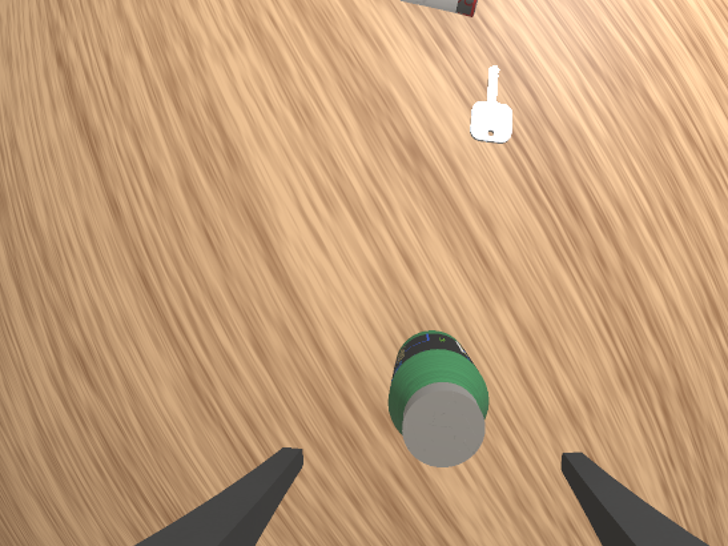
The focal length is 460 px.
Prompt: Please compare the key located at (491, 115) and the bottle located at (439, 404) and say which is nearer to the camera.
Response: That would be the bottle.

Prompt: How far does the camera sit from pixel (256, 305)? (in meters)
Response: 0.287 meters or so.

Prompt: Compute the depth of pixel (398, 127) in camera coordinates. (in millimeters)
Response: 278 millimeters or so.

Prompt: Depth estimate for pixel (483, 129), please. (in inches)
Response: The camera is 10.6 inches from pixel (483, 129).

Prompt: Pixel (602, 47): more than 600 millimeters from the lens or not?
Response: no

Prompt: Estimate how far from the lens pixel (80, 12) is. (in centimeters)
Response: Estimated at 30.8 centimeters.

